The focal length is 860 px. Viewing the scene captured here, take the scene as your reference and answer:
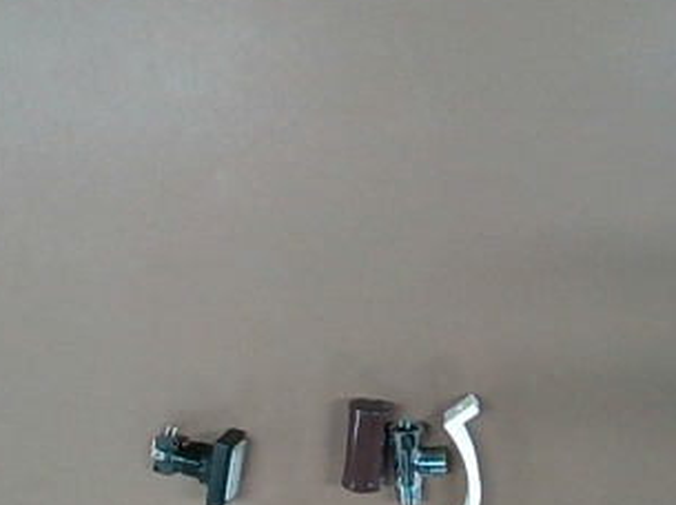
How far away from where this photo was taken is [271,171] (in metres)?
0.592

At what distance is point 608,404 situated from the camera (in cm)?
59.9

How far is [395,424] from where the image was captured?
0.605 metres

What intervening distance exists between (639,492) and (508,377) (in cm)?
12.7

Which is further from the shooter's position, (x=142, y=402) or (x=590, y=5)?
(x=142, y=402)

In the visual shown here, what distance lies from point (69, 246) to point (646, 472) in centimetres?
43.9

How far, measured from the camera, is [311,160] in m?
0.589

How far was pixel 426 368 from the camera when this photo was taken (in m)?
0.603

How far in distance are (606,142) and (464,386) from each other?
192 millimetres

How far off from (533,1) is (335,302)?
239 millimetres

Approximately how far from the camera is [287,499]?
622 millimetres

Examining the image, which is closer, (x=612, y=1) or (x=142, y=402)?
(x=612, y=1)

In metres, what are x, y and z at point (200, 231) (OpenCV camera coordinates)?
(-0.096, -0.014, 0.601)

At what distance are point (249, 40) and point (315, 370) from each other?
23.1cm

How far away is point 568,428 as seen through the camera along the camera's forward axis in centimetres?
60.2

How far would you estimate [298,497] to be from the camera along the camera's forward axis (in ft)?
2.039

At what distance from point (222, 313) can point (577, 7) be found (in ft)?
1.030

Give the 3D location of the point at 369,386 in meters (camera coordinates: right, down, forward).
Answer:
(0.022, 0.096, 0.607)

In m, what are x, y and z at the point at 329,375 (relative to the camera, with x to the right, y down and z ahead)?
(-0.006, 0.088, 0.608)

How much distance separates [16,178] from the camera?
1.979 ft

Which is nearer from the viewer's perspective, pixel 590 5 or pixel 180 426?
pixel 590 5
